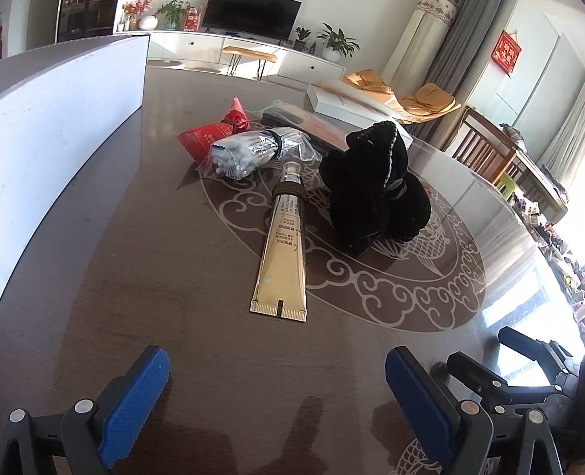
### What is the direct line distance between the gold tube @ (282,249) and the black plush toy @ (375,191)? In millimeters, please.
Close to 87 millimeters.

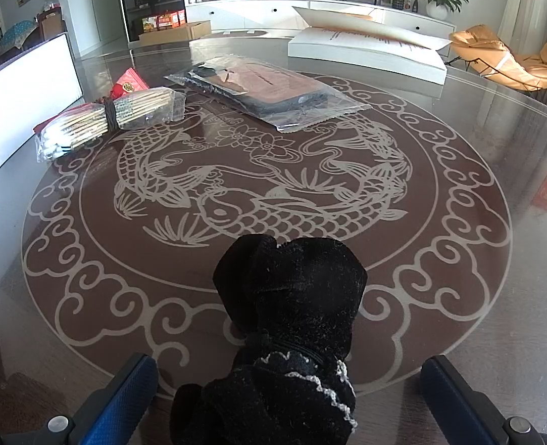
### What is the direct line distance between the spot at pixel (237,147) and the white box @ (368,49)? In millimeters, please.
Close to 252 millimeters.

